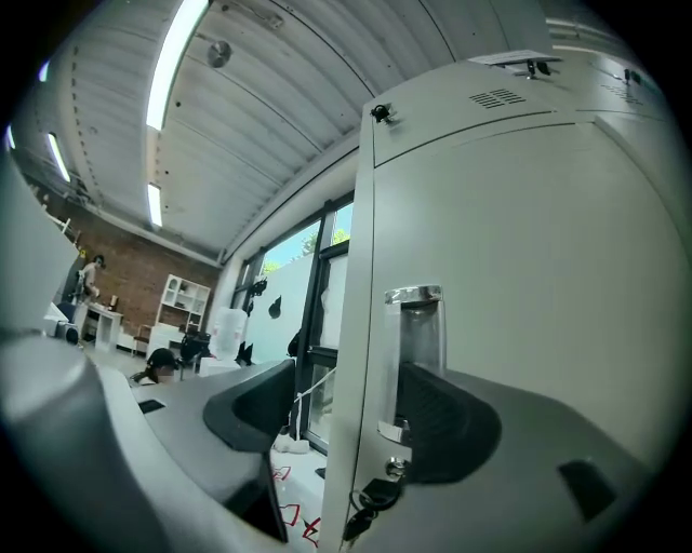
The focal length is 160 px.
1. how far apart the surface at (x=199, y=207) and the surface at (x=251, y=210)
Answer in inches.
38.1 in
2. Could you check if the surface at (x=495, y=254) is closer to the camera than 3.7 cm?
No.
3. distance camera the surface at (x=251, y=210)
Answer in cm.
It's about 224.2 cm away.
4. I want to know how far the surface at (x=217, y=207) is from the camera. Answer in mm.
Roughly 2102 mm from the viewpoint.
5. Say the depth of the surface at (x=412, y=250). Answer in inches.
Looks like 4.7 in.
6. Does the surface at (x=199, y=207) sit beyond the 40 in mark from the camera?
Yes.
